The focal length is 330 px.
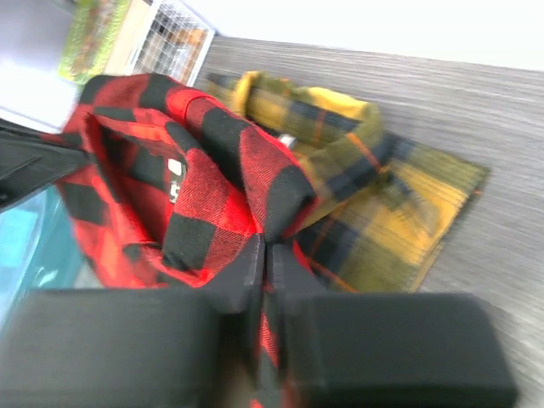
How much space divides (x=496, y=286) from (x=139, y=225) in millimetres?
229

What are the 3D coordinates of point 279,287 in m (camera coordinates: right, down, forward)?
(0.002, 0.022, 0.086)

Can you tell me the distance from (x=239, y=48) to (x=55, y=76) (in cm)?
41.4

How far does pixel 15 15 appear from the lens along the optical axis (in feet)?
1.764

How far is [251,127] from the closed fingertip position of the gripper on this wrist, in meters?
0.058

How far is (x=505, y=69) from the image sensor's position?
217 mm

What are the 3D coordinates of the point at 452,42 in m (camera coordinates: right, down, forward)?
(0.130, -0.117, 0.239)

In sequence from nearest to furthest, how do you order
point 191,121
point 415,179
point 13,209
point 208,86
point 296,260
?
point 296,260 < point 191,121 < point 415,179 < point 208,86 < point 13,209

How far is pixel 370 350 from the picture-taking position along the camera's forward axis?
31 mm

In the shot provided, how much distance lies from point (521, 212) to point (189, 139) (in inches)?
7.72

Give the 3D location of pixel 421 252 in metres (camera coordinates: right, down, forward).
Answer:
(0.088, 0.029, 0.198)

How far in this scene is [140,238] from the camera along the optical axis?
0.724 ft

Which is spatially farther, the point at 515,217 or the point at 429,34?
the point at 429,34

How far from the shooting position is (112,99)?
24.9cm

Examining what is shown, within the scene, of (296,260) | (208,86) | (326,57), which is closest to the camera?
(296,260)

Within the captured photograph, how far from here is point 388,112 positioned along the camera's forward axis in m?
0.259

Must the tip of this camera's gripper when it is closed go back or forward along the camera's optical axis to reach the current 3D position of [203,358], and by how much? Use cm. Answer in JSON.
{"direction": "back", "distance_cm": 11.3}

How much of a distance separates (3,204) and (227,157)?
0.221 meters

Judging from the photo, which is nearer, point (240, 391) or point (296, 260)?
point (240, 391)

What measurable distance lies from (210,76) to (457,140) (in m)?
0.264

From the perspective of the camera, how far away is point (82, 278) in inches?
20.74

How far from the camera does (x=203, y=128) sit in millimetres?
183

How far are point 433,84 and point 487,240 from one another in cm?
11.8

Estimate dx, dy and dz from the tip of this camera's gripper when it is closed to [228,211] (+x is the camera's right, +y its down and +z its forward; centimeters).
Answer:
(-1.8, -1.4, 0.4)

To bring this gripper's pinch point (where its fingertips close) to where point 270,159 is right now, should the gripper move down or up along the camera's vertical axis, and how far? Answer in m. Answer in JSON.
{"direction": "up", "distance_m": 0.037}

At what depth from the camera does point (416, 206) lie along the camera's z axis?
0.205 meters

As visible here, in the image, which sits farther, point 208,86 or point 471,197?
point 208,86
